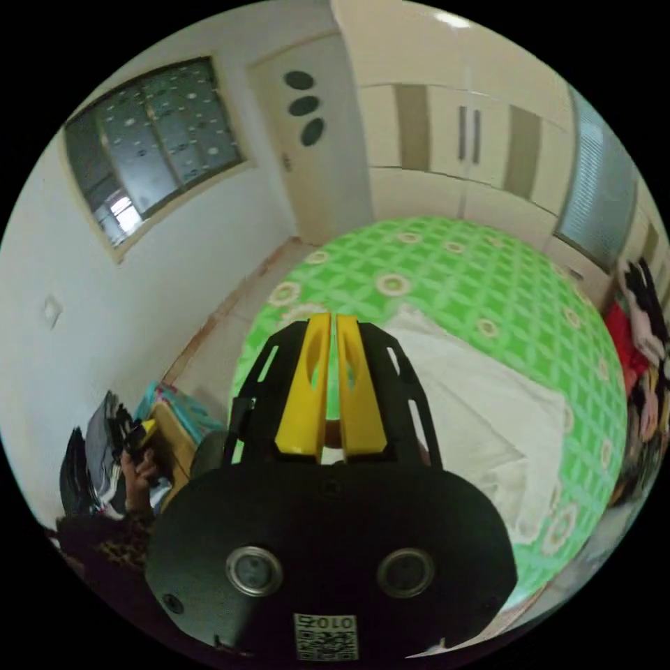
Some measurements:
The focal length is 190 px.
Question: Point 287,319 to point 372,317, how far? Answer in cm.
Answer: Straight line: 15.8 cm.

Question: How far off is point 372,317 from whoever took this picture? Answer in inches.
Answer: About 13.2 in from the camera.

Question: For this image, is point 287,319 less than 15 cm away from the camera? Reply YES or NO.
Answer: NO

